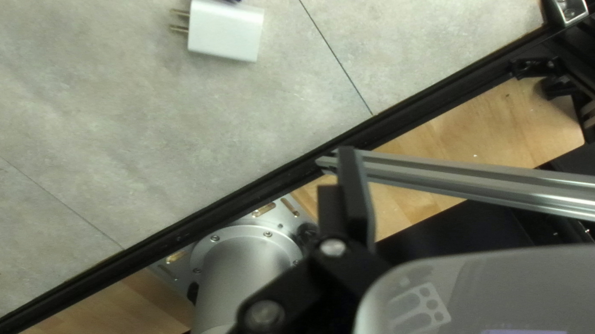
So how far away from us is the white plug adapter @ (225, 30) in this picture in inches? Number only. 12.8
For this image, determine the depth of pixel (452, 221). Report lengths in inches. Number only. 21.7
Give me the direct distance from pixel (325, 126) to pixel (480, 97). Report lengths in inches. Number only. 5.6
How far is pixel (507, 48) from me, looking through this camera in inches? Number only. 14.2
